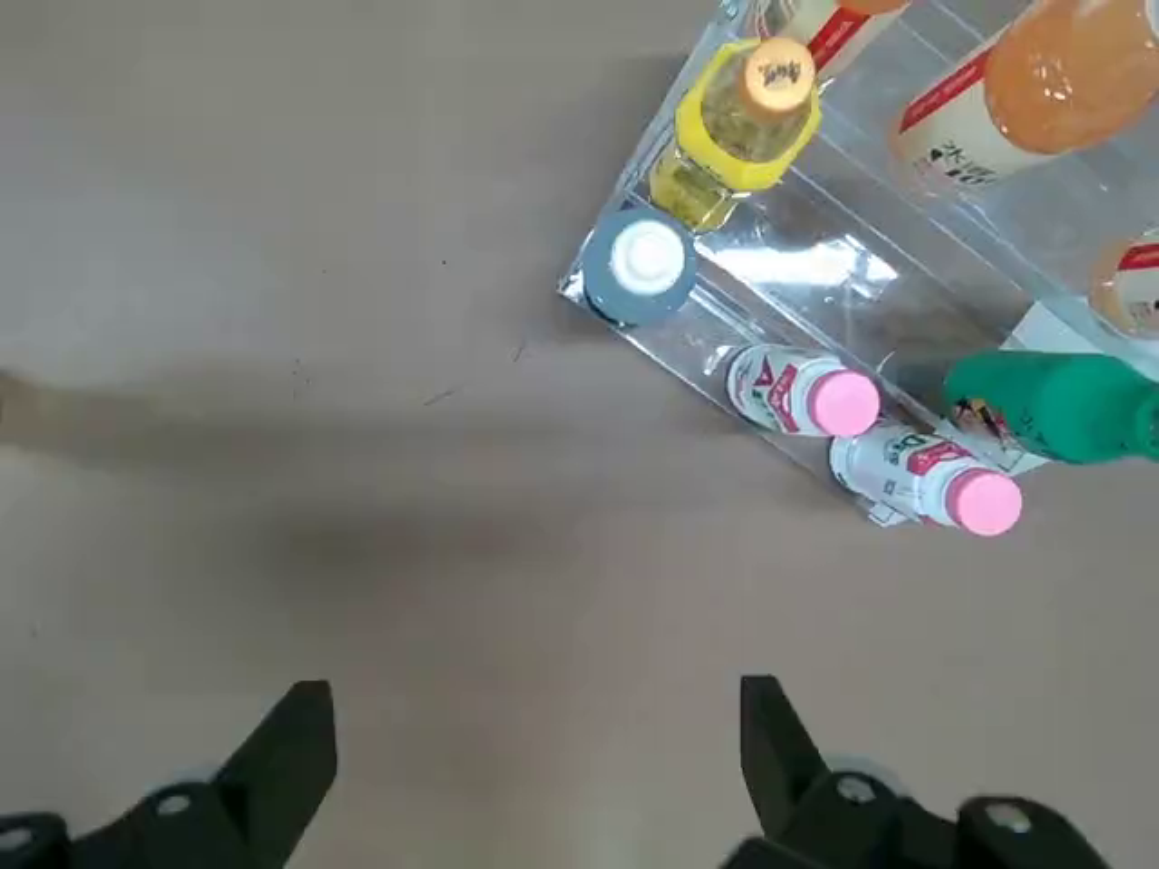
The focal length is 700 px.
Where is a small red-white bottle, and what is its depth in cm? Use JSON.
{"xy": [902, 469], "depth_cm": 48.4}
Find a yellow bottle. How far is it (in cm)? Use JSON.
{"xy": [750, 113], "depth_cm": 29.4}
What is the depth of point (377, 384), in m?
0.609
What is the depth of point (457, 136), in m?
0.578
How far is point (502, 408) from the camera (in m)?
0.612
